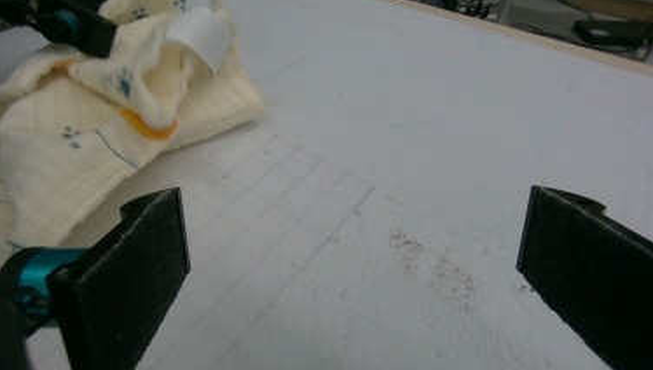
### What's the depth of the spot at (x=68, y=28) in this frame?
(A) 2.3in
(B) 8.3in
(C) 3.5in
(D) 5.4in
B

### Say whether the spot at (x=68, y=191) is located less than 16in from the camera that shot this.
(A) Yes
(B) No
A

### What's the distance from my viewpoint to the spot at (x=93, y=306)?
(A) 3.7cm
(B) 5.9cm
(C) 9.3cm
B

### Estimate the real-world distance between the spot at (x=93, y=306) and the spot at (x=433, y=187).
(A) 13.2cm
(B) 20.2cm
B

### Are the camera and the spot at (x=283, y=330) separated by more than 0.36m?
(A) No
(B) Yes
A

